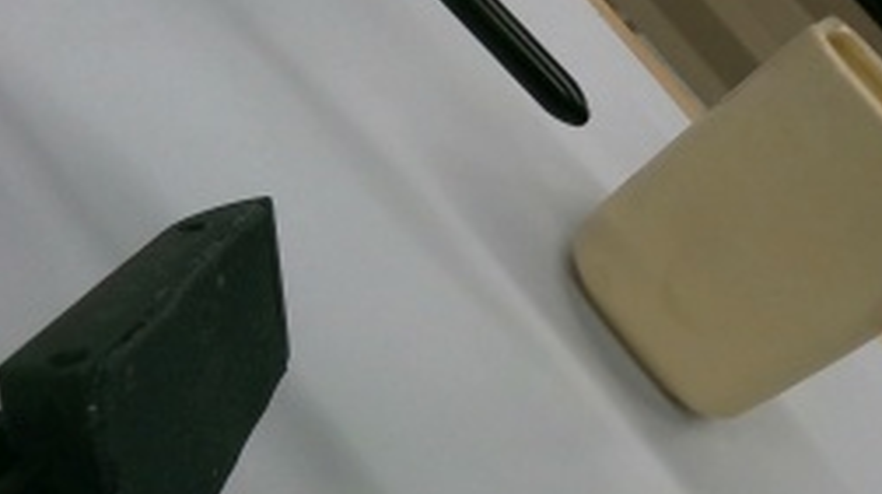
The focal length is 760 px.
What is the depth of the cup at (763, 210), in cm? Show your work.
Real size ≈ 7.8 cm
Edges: (692, 127), (872, 337)
Apparent size = √((872 - 692)² + (337 - 127)²) = 277 px
Depth = focal length × real size / apparent size = 760 × 7.8 / 277 = 21.4 cm
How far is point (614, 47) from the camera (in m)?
0.426
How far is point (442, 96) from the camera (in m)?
0.274
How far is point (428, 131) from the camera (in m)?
0.253
